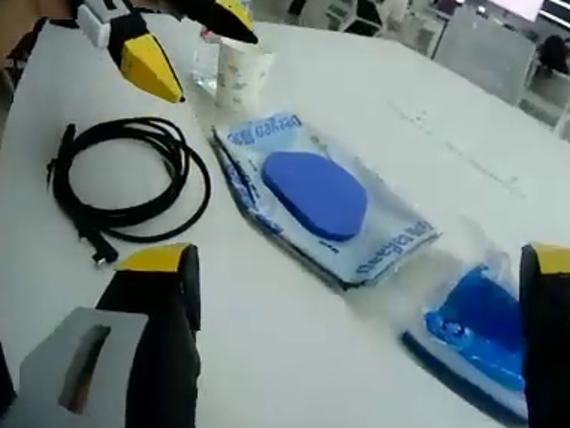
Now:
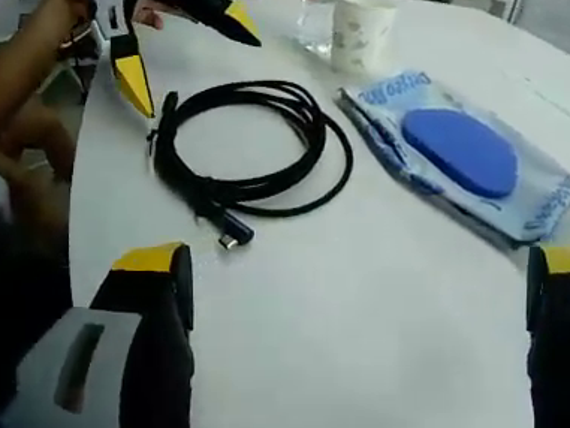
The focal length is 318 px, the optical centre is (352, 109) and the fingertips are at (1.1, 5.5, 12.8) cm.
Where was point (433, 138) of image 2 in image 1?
[287, 180]
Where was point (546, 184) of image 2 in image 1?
[393, 229]
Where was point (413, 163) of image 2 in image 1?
[263, 204]
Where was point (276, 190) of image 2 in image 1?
[140, 219]
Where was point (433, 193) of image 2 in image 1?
[273, 233]
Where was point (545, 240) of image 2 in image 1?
[369, 284]
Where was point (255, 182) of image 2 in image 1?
[123, 212]
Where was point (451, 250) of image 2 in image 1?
[283, 285]
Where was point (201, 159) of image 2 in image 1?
[86, 188]
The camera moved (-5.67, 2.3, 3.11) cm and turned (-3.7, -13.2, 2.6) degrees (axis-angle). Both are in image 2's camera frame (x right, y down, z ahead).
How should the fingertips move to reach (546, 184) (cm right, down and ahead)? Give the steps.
In image 1: (393, 229)
Lens distortion: too large to triangulate
Estimated depth: about 21.2 cm
Right of the camera: about 15.3 cm
Down from the camera: about 5.9 cm
From the fingertips = (right, down, depth) - fingertips = (15.3, 5.9, 21.2) - (1.1, 5.5, 12.8) = (14.2, 0.4, 8.4) cm
If I closed now, would that point be between the fingertips? no
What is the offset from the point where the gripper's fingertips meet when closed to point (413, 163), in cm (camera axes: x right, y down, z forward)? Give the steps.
In image 1: (263, 204)
Lens distortion: too large to triangulate
Estimated depth: about 22.8 cm
Right of the camera: about 4.5 cm
Down from the camera: about 4.0 cm
From the fingertips = (right, down, depth) - fingertips = (4.5, 4.0, 22.8) - (1.1, 5.5, 12.8) = (3.4, -1.5, 10.0) cm
If I closed now, would that point be between the fingertips? no
